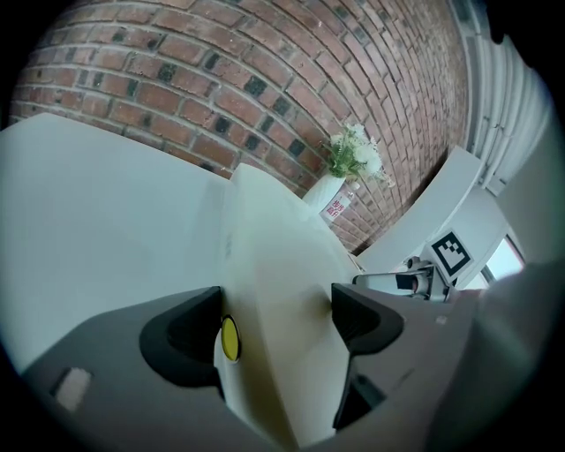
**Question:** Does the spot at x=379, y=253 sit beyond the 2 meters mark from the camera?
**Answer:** nope

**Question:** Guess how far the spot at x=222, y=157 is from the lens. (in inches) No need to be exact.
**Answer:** Maybe 12 inches.

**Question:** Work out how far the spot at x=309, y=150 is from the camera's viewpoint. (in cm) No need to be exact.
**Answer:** Estimated at 36 centimeters.

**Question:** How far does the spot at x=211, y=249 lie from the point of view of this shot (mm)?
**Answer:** That's 171 millimeters.

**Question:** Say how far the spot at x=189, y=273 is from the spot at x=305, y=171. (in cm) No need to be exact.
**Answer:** They're about 40 centimeters apart.

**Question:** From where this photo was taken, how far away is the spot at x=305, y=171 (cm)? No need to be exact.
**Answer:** About 41 centimeters from the camera.

